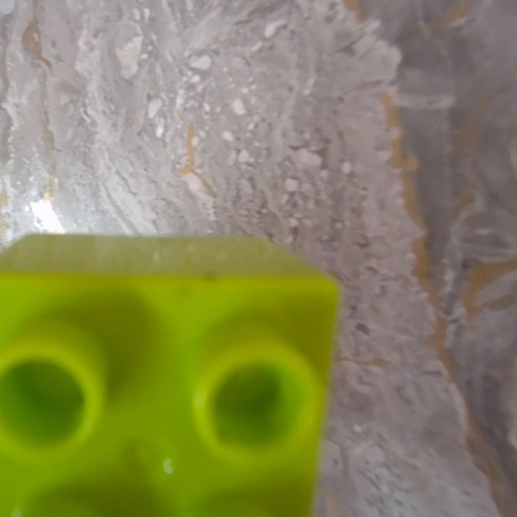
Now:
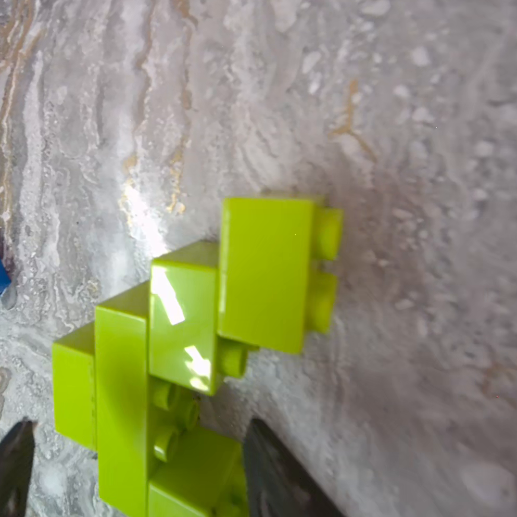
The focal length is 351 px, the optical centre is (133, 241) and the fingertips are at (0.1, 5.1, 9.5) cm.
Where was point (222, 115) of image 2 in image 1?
[84, 155]
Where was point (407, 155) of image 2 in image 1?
[238, 191]
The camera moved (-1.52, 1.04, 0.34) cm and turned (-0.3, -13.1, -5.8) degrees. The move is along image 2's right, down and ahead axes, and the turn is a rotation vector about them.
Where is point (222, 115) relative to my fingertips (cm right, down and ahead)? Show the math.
Match in image 1: (84, 155)
Lens distortion: small
With the camera's turn undone = (84, 155) rotated by (0.3, 13.1, 5.8) degrees = (174, 153)
Shift in x = 174 − 222 = -48 px
Pixels from centre = 174 − 133 = 41 px
Depth = (focal length × move right − pixels from centre × move ahead) ÷ shift = (351 × (-1.52) − 41 × 0.34) ÷ (-48) = (-533.52 − 13.94) ÷ (-48) = -547.46 ÷ (-48) = 11.4 cm
Right of the camera ≈ 2.9 cm
Down from the camera ≈ -3.8 cm
Offset = (right, down, depth) − fingertips = (2.9, -3.8, 11.4) − (0.1, 5.1, 9.5) = (2.8, -8.9, 1.9) cm
Would closing now pinch that exact spot? no
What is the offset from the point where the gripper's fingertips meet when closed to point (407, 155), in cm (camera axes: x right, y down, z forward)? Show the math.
Match in image 1: (238, 191)
Lens distortion: small
With the camera's turn undone = (238, 191) rotated by (0.3, 13.1, 5.8) degrees = (339, 200)
Shift in x = 339 − 407 = -68 px
Pixels from centre = 339 − 133 = 206 px
Depth = (focal length × move right − pixels from centre × move ahead) ÷ shift = (351 × (-1.52) − 206 × 0.34) ÷ (-68) = (-533.52 − 70.04) ÷ (-68) = -603.56 ÷ (-68) = 8.9 cm
Right of the camera ≈ 6.9 cm
Down from the camera ≈ -2.0 cm
Offset = (right, down, depth) − fingertips = (6.9, -2.0, 8.9) − (0.1, 5.1, 9.5) = (6.8, -7.1, -0.6) cm
Would closing now pinch that exact spot? no
